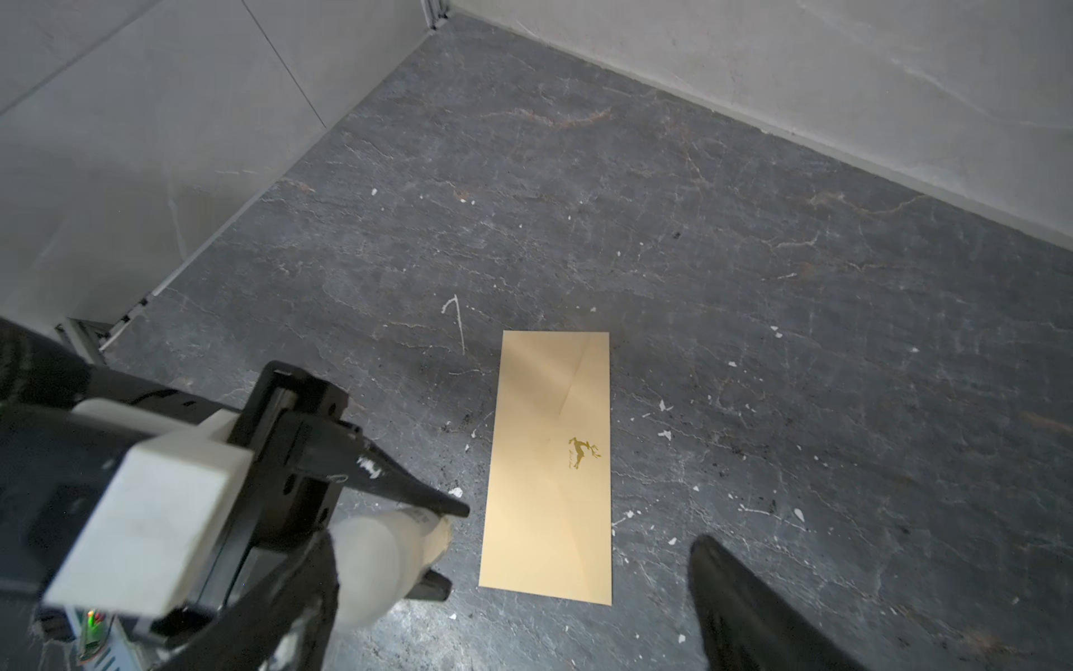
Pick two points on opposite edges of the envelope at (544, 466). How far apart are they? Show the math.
Real size ≈ 10.9 cm
Opposite edges: (490, 466), (609, 468)
Size in pixels = sqrt((609 - 490)^2 + (468 - 466)^2) = 119 px
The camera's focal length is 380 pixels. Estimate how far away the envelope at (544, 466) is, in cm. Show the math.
Distance from the camera = focal length * real size / size in pixels = 380 * 10.9 / 119 = 34.8 cm
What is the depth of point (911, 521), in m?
0.289
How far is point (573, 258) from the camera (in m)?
0.420
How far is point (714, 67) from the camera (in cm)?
45.7
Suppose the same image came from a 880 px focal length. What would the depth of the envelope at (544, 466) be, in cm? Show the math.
Distance from the camera = focal length * real size / size in pixels = 880 * 10.9 / 119 = 80.6 cm
